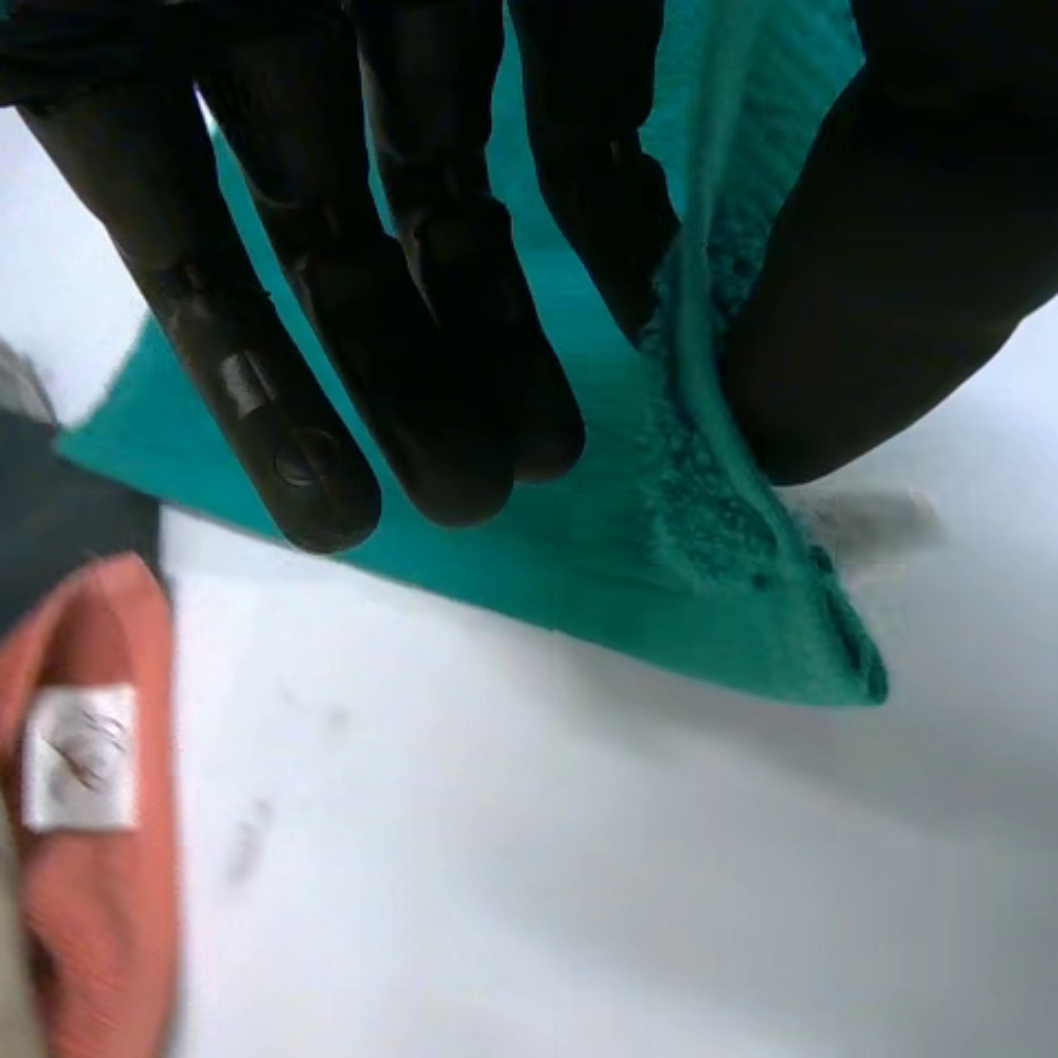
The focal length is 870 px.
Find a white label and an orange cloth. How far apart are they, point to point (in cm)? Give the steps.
White label: at (80, 737), depth ≈ 28.9 cm
Orange cloth: at (100, 887), depth ≈ 26.5 cm
Gap across the image ≈ 4.5 cm
Depth gap = 28.9 − 26.5 = 2.4 cm
Straight-line distance = √(gap across the image² + depth gap²) = √(4.5² + 2.4²) = 5.1 cm
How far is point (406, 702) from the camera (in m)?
0.251
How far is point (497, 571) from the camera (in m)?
0.247
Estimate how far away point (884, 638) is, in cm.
18.8
